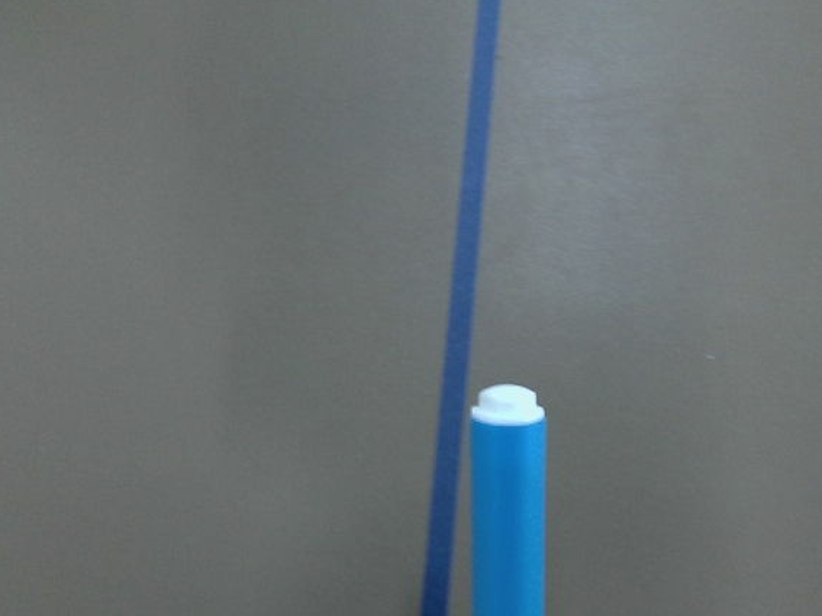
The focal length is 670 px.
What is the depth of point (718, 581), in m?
0.250
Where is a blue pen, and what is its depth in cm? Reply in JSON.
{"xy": [508, 418], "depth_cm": 16.4}
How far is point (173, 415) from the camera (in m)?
0.266
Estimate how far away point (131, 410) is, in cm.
26.7
